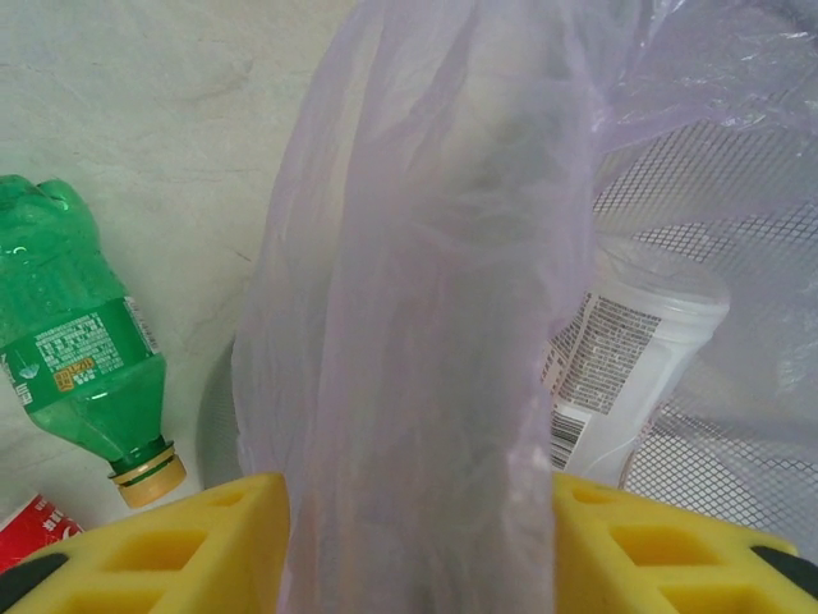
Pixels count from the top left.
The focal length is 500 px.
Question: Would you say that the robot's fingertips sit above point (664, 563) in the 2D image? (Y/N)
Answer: Y.

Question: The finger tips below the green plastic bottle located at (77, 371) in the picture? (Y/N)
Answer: Y.

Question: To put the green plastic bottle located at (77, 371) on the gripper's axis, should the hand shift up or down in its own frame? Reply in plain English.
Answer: In the gripper frame, the vertical direction toward the green plastic bottle located at (77, 371) is down.

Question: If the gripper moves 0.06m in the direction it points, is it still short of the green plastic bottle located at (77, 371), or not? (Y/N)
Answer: Y

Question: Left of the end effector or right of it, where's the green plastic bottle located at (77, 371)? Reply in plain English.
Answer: The green plastic bottle located at (77, 371) lies to the gripper's left.

